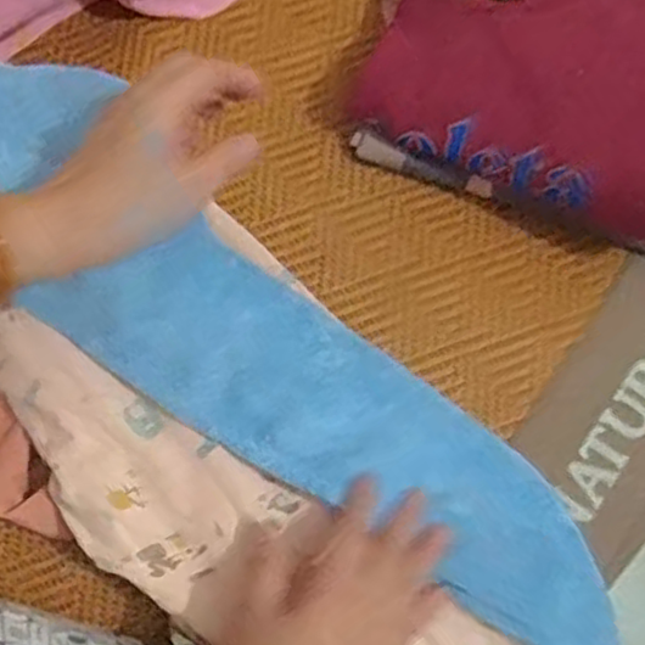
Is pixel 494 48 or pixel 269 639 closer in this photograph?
pixel 269 639

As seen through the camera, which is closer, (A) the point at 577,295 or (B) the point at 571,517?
(B) the point at 571,517

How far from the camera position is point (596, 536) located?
52.4 centimetres

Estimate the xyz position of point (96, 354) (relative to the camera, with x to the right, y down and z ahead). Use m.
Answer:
(-0.131, 0.019, 0.470)

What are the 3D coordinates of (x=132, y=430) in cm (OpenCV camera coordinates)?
(-11.2, 6.4, 47.2)

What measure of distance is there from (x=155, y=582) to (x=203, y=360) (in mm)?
131

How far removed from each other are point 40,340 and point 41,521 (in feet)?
0.361

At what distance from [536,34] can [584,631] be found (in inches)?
14.59

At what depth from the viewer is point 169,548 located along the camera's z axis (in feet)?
1.511

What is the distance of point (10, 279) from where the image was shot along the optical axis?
0.381 m

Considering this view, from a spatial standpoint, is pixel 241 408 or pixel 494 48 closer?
pixel 241 408

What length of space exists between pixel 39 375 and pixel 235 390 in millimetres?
118

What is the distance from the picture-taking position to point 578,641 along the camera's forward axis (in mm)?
464

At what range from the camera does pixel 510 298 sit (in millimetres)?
555

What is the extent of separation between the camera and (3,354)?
48.0 cm

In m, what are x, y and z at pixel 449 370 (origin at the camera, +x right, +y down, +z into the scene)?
(0.083, 0.033, 0.540)

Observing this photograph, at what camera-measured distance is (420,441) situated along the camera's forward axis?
18.71 inches

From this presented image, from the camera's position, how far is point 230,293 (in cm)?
46.3

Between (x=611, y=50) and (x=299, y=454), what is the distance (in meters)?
0.322

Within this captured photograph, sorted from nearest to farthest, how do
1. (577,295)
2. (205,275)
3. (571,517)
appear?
(205,275) → (571,517) → (577,295)

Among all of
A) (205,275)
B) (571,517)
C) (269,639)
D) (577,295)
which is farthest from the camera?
(577,295)

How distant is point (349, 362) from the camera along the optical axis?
47.7 cm

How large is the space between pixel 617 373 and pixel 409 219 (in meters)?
0.171
